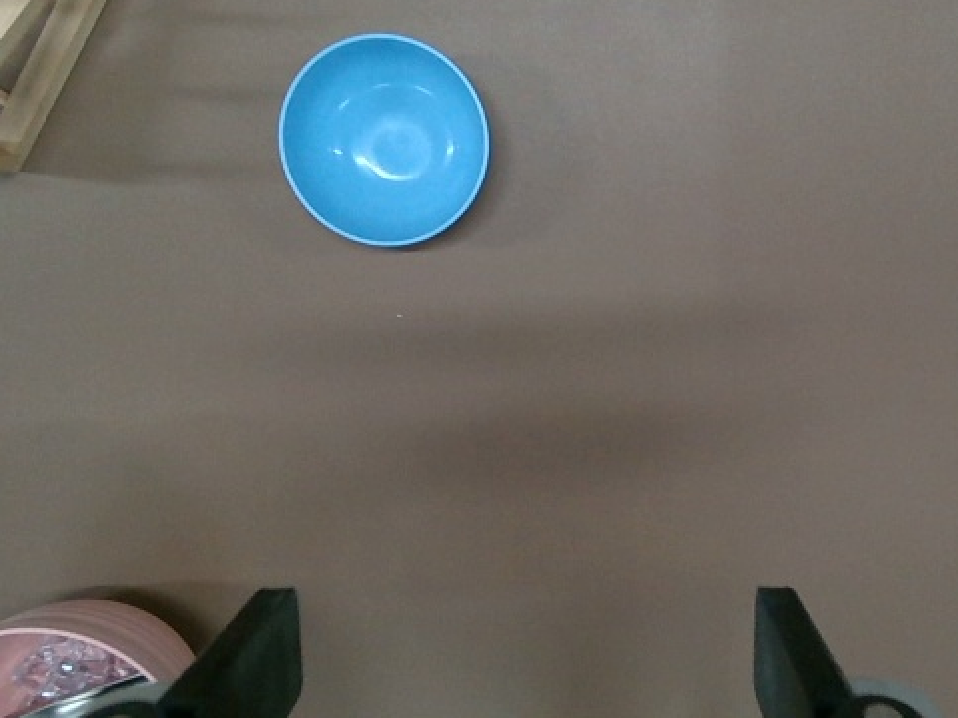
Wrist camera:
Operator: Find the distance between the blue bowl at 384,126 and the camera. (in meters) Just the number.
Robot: 0.532
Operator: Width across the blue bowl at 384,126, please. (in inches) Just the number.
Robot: 5.3
